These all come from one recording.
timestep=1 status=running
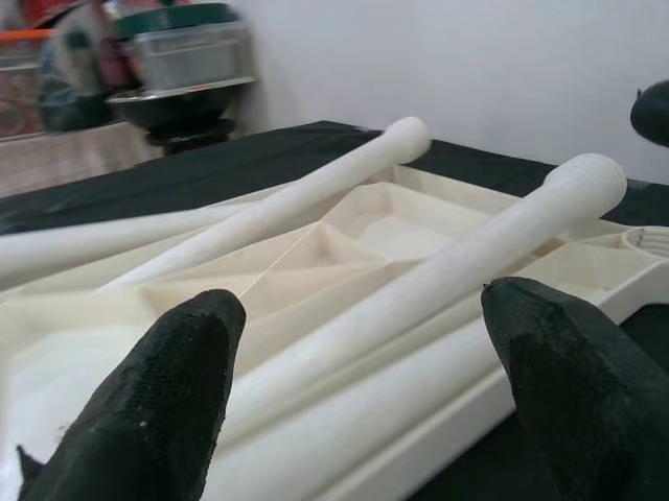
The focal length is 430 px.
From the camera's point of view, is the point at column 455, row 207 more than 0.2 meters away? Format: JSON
{"answer": true}
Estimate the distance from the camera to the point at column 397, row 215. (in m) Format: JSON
{"answer_m": 0.464}
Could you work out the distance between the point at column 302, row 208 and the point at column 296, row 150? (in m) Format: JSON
{"answer_m": 0.395}
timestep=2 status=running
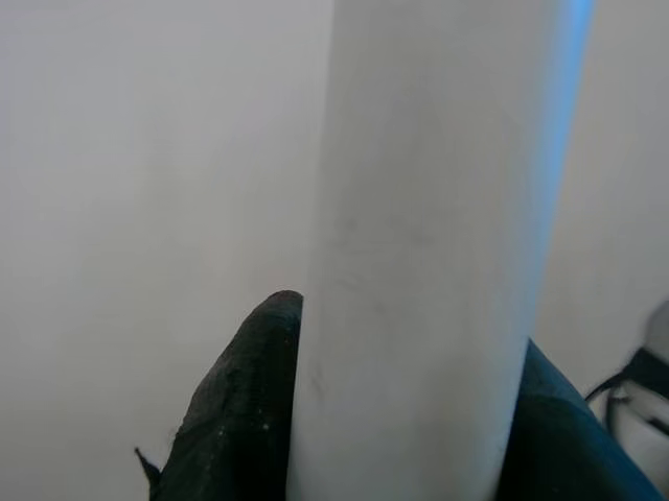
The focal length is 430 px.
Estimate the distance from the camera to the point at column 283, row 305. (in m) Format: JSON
{"answer_m": 0.078}
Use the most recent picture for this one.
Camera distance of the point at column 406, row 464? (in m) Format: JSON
{"answer_m": 0.058}
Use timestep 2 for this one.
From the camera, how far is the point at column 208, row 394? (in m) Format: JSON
{"answer_m": 0.063}
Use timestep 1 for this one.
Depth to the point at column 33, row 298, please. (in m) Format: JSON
{"answer_m": 0.321}
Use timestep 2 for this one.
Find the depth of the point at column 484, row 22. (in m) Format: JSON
{"answer_m": 0.065}
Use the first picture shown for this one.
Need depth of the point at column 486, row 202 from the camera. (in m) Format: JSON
{"answer_m": 0.407}
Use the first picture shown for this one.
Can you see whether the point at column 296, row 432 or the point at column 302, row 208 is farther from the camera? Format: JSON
{"answer": "point at column 302, row 208"}
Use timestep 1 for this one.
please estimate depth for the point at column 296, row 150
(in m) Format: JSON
{"answer_m": 0.783}
